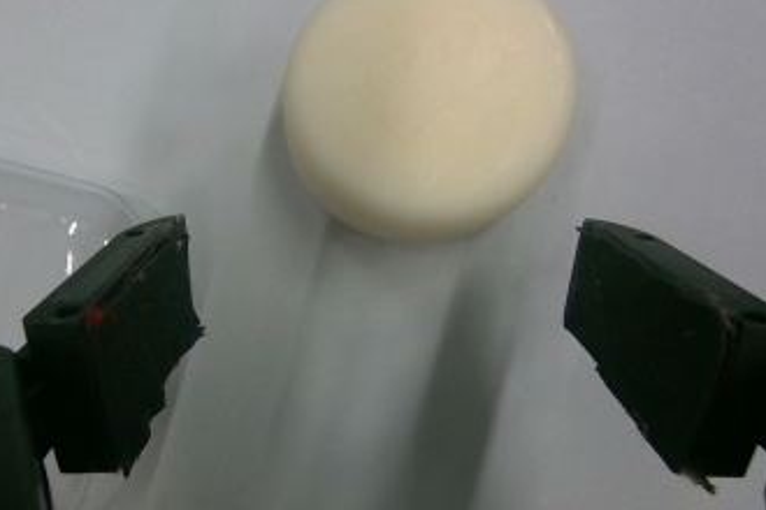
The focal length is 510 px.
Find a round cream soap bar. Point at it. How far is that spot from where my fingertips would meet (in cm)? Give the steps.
Where the fingertips would meet: pixel (377, 265), depth ≈ 11.4 cm
Round cream soap bar: pixel (430, 91), depth ≈ 10.6 cm
Forward = object depth - fingertip depth = 10.6 - 11.4 = -0.8 cm
Right of the fingertips ≈ 1.1 cm
Down from the fingertips ≈ -3.7 cm
Straight-line distance = sqrt(forward^2 + right^2 + down^2) = sqrt((-0.8)^2 + 1.1^2 + (-3.7)^2) = 3.9 cm
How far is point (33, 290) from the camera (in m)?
0.15
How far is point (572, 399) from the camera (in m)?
0.13
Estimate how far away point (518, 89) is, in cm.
10.5
